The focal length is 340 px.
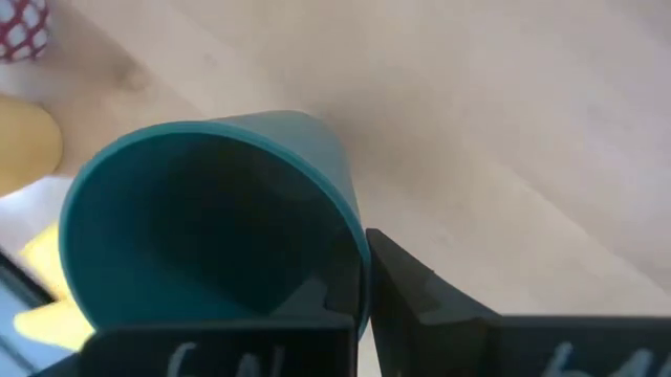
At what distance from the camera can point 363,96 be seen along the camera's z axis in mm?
207

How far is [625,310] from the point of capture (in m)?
0.197

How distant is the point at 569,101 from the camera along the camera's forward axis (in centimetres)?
18.2

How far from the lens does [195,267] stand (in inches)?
5.38

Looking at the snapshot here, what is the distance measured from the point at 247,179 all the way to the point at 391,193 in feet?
0.294

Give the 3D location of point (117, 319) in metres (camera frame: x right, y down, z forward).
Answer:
(-0.067, 0.040, 0.103)

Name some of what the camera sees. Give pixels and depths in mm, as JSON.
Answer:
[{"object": "teal cup", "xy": [199, 219], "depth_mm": 148}]

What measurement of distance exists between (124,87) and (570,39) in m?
0.285

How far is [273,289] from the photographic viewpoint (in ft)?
0.479

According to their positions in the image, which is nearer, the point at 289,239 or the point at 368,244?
the point at 368,244

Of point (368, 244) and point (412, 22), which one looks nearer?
point (368, 244)

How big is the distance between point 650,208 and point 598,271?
0.143 ft

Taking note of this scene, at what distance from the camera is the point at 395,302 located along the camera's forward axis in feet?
0.233

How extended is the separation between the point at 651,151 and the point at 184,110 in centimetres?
28.1

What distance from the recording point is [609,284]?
196 millimetres

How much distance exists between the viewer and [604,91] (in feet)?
0.581

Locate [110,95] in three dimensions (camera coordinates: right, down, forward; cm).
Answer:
(-16.6, -6.8, 24.9)
